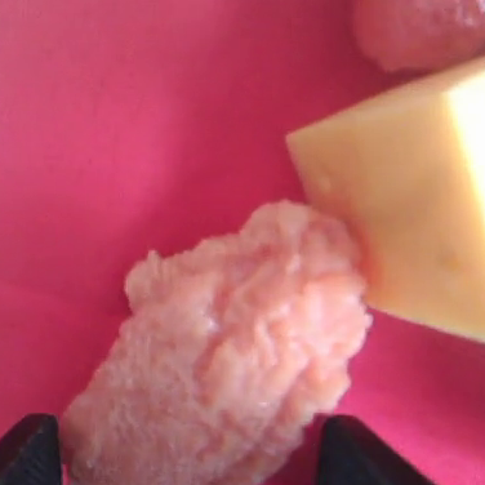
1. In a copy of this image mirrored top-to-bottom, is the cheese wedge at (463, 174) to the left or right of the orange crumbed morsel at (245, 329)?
right
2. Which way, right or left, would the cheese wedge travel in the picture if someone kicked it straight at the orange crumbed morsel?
left
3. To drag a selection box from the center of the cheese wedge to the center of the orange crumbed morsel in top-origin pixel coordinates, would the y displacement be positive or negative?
positive
